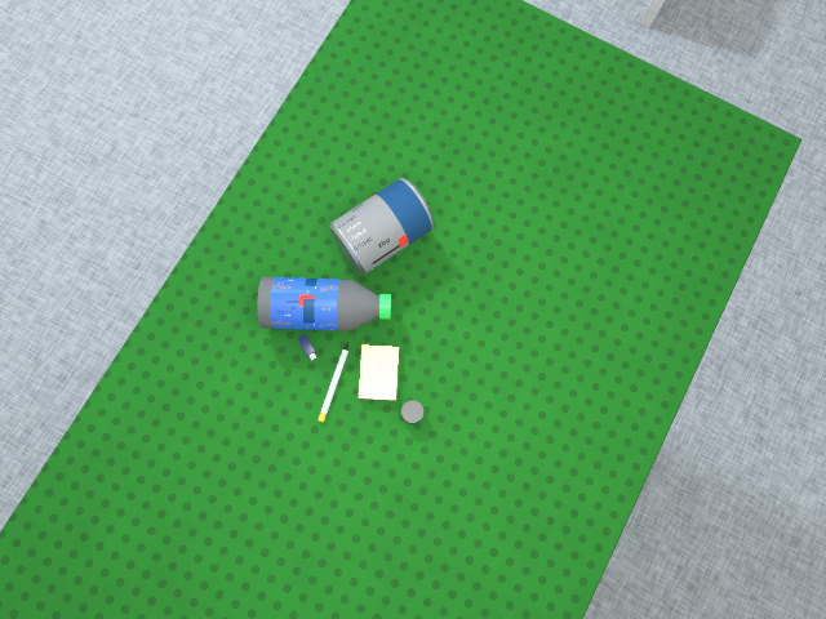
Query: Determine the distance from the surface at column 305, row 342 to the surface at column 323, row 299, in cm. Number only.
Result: 7
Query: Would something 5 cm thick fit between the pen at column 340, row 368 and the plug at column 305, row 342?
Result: no
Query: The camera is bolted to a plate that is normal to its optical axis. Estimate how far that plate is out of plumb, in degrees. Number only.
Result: 77
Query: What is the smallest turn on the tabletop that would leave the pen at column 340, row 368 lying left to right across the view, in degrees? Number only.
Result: 72
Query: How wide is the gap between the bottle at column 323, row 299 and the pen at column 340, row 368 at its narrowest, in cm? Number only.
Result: 2
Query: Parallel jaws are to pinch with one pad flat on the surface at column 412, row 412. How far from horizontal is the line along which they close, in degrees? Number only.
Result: 89
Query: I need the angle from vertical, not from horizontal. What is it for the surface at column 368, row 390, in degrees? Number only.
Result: 90
